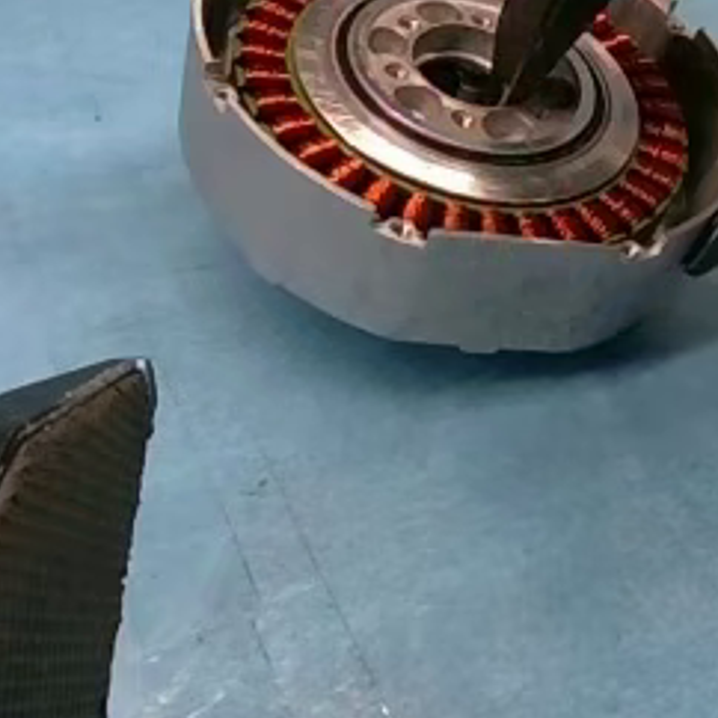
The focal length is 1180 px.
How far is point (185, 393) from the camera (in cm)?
18.5
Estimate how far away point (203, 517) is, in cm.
16.6
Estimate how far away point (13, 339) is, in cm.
19.5
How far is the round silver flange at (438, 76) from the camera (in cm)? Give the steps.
Actual size ≈ 5.9 cm
Endpoints: (305, 16), (626, 162)
Size in pixels = √((626 − 305)² + (162 − 16)²) = 353 px
Depth = focal length × actual size ÷ size in pixels = 1180 × 5.9 ÷ 353 = 19.7 cm
